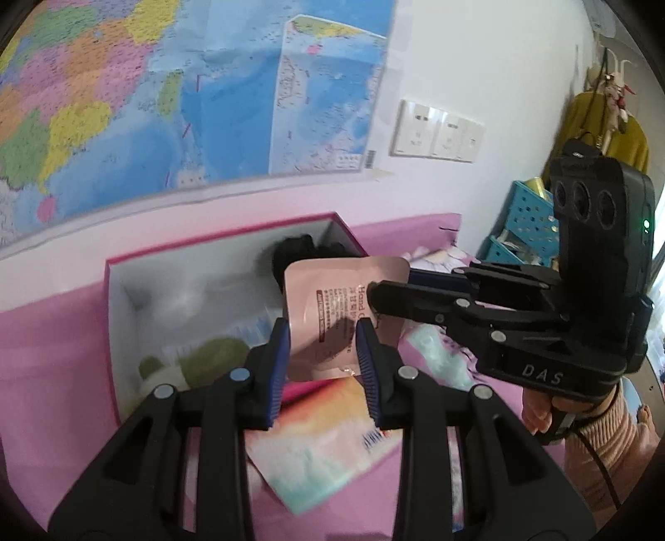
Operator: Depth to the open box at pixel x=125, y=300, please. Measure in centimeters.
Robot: Around 22.6cm.
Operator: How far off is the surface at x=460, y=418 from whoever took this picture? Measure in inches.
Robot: Estimated at 2.4in.
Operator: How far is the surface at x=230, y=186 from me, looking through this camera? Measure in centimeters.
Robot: Looks like 26.0cm.
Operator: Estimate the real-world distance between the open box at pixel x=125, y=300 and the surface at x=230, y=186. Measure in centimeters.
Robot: Approximately 18.1cm.
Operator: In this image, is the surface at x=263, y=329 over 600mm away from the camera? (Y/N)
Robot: N
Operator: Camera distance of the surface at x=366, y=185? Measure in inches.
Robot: The depth is 14.0in.
